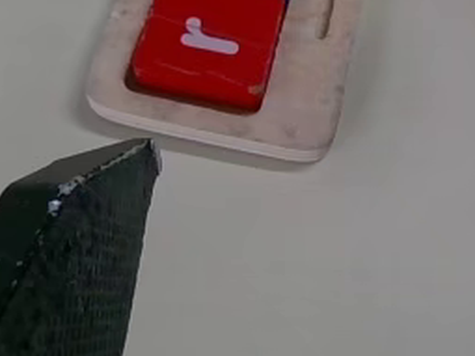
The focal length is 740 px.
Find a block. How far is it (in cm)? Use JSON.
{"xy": [209, 32], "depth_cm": 17.6}
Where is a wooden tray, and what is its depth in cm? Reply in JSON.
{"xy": [293, 127], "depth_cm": 17.3}
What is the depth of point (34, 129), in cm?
16.5
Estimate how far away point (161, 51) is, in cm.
17.2
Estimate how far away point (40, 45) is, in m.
0.176
